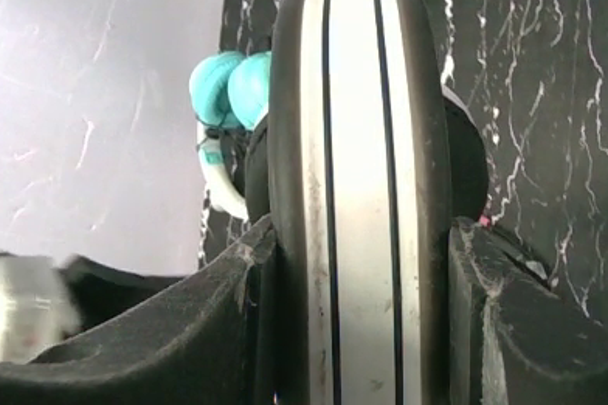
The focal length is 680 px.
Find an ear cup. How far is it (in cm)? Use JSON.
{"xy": [210, 75], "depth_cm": 73.9}
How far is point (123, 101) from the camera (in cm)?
80.8
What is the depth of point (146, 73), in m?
0.830
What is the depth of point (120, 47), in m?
0.807
